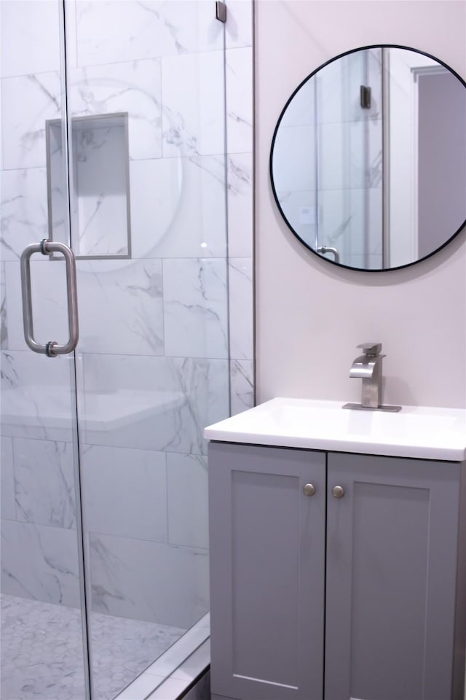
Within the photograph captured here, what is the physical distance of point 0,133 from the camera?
4.33 ft

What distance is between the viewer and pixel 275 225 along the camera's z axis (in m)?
2.20

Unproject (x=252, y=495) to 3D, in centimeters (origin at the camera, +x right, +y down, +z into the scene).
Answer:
(5, 37, 177)

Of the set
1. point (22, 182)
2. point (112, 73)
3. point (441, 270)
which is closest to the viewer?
point (22, 182)

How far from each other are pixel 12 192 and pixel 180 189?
740 mm

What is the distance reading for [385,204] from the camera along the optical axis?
204cm

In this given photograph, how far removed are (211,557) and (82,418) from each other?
0.55 m

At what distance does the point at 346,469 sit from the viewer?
1.66 metres

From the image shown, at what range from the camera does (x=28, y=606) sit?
1.42 meters

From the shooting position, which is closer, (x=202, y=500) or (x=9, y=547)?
(x=9, y=547)

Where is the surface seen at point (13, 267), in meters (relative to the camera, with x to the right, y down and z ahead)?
(-0.43, -0.16, 1.37)

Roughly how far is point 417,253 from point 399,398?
43cm

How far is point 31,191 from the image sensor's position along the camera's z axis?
1373mm

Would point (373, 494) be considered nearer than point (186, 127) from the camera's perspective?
Yes

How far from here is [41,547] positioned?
1.45 metres

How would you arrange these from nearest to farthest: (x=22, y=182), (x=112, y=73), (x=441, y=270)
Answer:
(x=22, y=182) < (x=112, y=73) < (x=441, y=270)

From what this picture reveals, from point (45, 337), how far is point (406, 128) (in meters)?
1.21

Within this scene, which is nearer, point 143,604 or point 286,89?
point 143,604

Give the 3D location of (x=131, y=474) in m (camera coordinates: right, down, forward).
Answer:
(-0.26, 0.31, 1.75)

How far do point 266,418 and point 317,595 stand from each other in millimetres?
513

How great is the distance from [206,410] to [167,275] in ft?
1.57

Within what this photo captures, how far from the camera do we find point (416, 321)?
205 cm

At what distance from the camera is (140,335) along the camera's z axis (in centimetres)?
178
